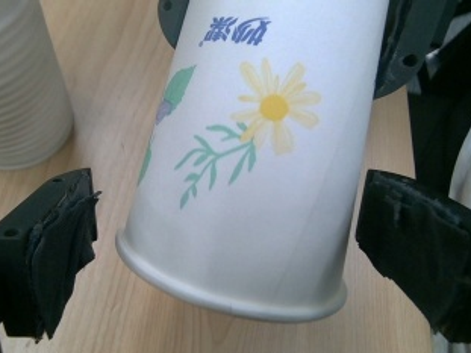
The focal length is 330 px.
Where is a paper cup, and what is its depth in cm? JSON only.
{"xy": [232, 238], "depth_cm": 7.3}
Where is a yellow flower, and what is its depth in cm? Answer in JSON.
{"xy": [282, 99], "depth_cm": 7.0}
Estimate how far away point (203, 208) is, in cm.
7.9
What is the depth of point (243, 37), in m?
0.071
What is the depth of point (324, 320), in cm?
18.9
